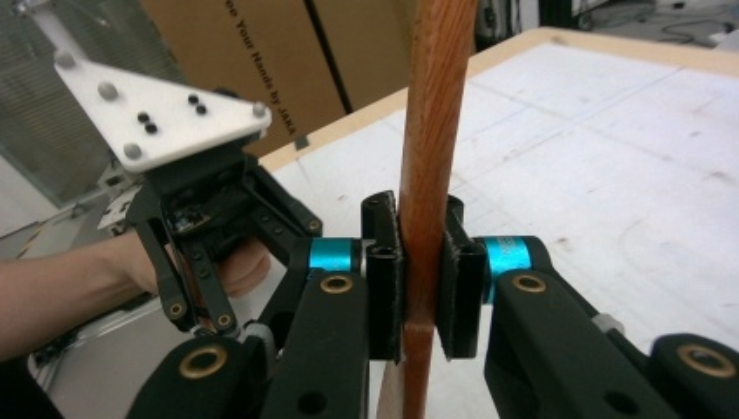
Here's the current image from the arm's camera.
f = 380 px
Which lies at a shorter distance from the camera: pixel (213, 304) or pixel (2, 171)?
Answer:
pixel (213, 304)
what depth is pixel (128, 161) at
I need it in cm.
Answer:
15.9 cm
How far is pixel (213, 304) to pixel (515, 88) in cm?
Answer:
41.9 cm
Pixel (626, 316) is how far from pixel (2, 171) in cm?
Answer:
332.2 cm
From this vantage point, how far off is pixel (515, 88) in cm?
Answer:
45.6 cm
